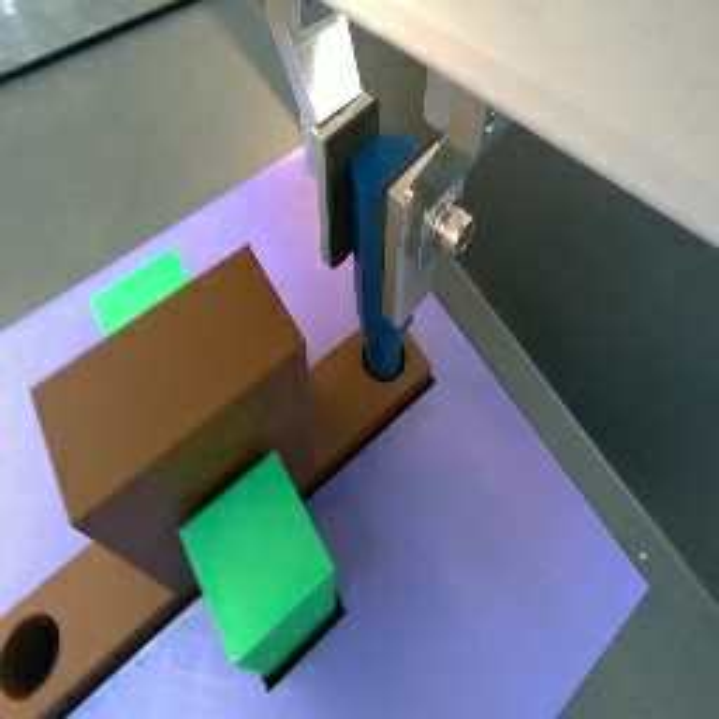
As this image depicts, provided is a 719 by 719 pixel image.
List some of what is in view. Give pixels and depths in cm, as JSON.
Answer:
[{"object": "green block", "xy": [262, 563], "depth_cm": 11.5}, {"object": "brown-olive box", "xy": [169, 408], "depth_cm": 10.4}]

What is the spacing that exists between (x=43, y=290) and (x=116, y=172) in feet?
0.272

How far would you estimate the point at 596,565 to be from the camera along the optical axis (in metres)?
0.168

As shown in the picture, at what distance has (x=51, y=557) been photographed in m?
0.165

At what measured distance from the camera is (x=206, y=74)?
1.177ft

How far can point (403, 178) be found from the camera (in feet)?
0.401

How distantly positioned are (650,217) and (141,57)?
38.1 cm

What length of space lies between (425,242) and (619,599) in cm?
13.1

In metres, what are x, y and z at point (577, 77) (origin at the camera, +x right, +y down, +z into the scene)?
(0.032, -0.030, 0.062)

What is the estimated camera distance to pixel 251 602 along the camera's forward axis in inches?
4.38

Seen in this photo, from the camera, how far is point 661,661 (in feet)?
0.674

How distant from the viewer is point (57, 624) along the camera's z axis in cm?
14.7

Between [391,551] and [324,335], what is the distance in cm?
7.9

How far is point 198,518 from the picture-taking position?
4.67 inches

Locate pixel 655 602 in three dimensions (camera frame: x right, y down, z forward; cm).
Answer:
(15.1, 9.1, 21.5)

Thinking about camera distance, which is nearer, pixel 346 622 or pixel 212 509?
pixel 212 509

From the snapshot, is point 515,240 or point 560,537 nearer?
point 560,537

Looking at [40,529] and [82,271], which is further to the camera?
[82,271]
